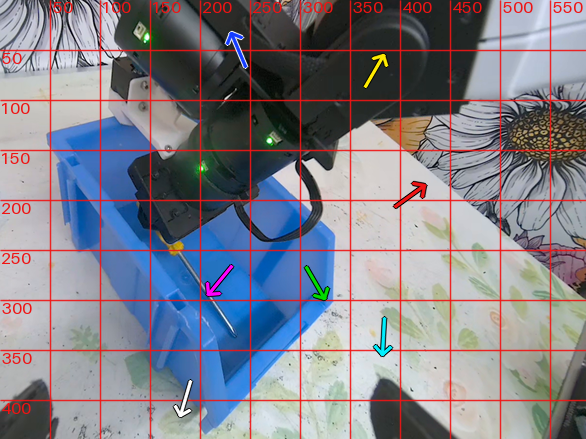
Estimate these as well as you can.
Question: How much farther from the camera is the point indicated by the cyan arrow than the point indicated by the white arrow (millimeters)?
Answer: Roughly 129 mm farther from the camera.

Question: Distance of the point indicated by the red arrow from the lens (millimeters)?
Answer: I'd say 650 mm.

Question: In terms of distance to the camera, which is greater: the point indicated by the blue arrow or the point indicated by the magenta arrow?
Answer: The point indicated by the magenta arrow sits farther back.

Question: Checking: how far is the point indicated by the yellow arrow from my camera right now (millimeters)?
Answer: Around 147 mm.

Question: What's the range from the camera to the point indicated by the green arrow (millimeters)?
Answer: Approximately 317 mm.

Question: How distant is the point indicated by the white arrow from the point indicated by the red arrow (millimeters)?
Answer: It comes to 546 mm.

